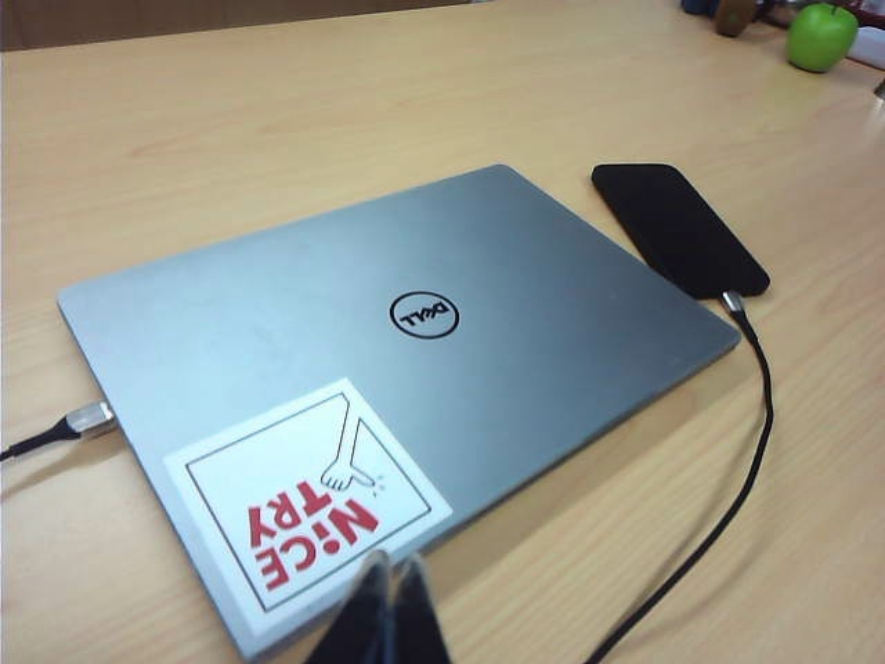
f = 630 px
If the gripper is at the image centre, which way, left or right, must it move in the image to get away from the phone? Left.
If I stand where the camera is, which way do I move my hand to go from the round logo to the phone, left or right? Right.
